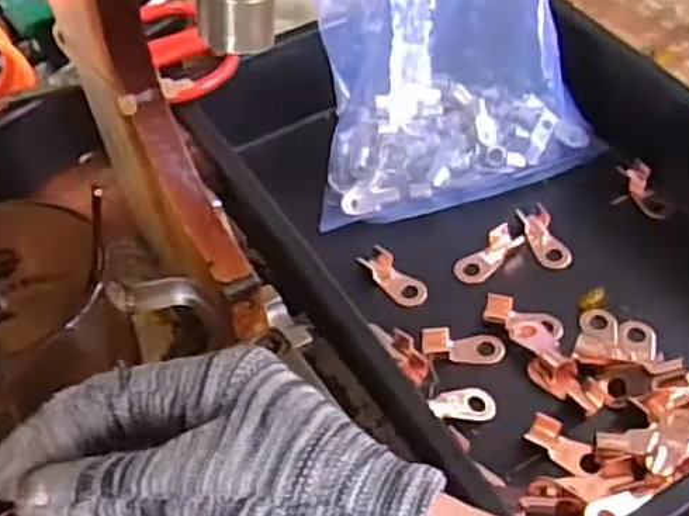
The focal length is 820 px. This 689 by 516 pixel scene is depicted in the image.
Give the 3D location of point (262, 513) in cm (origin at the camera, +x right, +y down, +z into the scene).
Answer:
(-2.1, 6.4, 19.9)

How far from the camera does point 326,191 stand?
492 mm

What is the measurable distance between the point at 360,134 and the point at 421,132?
0.121 feet

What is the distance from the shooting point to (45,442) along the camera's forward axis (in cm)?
23.6

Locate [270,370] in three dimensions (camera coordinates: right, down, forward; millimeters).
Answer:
(-21, 33, 237)

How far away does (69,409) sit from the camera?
24.2 centimetres

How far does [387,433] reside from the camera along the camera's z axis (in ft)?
1.24

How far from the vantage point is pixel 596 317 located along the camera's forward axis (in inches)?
16.89

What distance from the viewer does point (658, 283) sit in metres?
0.44

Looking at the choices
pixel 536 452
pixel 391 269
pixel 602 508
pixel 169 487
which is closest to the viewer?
pixel 169 487

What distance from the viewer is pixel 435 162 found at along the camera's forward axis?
49.1 cm

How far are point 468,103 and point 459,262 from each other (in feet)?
0.37

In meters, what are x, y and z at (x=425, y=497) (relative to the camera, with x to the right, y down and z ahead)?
(0.021, 0.061, 0.202)

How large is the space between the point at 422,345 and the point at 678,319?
0.438 feet

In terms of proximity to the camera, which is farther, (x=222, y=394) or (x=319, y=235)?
(x=319, y=235)

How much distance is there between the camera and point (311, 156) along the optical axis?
524mm

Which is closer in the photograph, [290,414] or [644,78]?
[290,414]

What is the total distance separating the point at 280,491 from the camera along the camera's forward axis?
0.662 feet

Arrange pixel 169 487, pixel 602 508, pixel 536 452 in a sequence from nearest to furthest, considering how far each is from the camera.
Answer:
1. pixel 169 487
2. pixel 602 508
3. pixel 536 452

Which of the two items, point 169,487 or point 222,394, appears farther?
point 222,394

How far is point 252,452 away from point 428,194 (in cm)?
29.9

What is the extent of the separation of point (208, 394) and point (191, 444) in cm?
2.2

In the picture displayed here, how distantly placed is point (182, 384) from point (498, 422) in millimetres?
196
